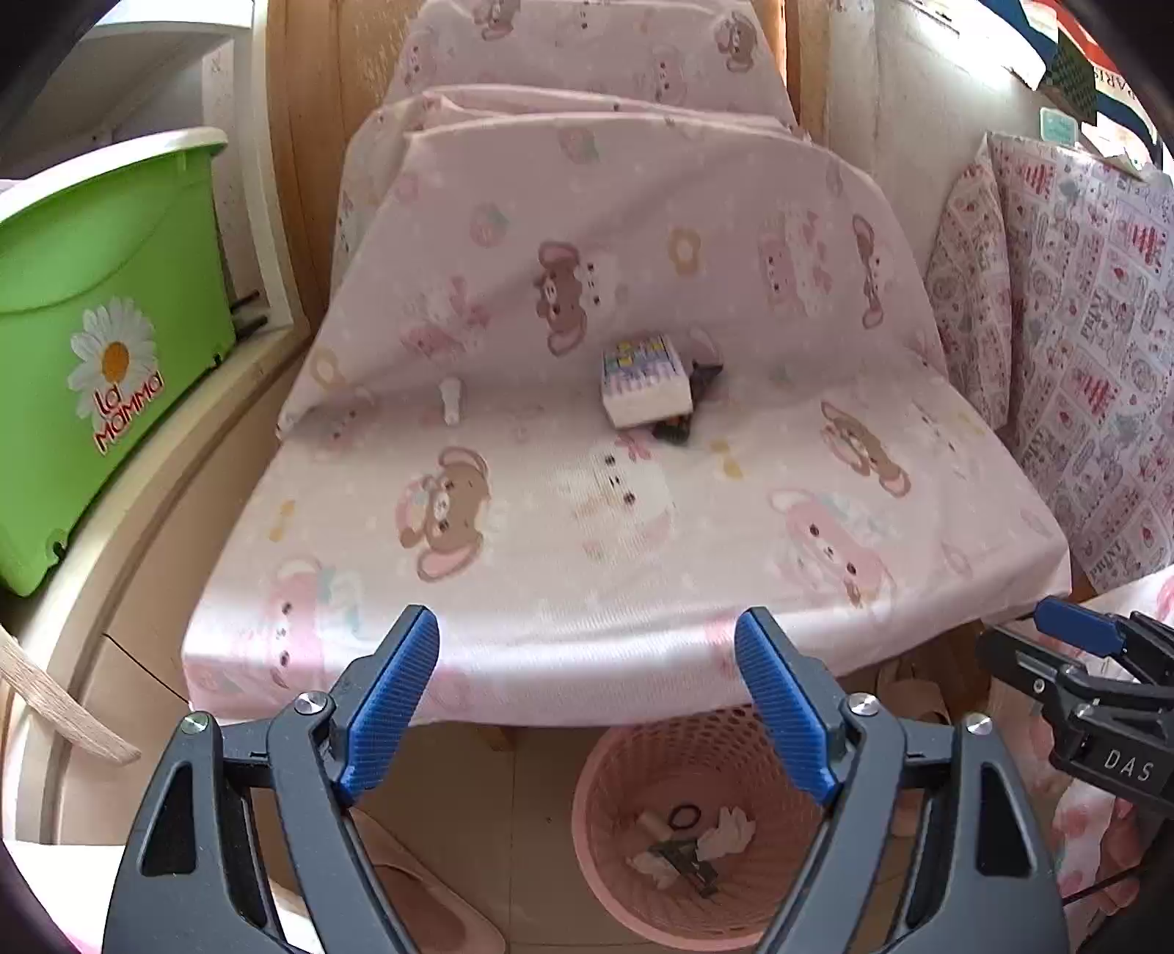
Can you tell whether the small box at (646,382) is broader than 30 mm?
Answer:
Yes.
